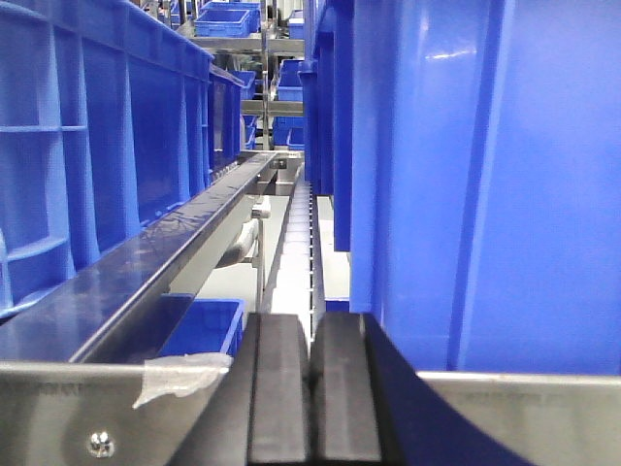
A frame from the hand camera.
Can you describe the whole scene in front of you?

I'm looking along metal rails or shelf supports, with big plastic containers on both the left and right sides. Further back there are more shelves holding similar containers. My gripper fingers are at the bottom of the view, in front of a metal bar with a torn piece of pale tape on it.

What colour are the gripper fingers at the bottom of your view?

The gripper fingers are black.

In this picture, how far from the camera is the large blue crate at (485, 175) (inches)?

6.7 inches

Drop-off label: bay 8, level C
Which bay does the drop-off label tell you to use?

Bay 8

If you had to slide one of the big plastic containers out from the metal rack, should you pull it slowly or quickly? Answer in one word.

Slowly

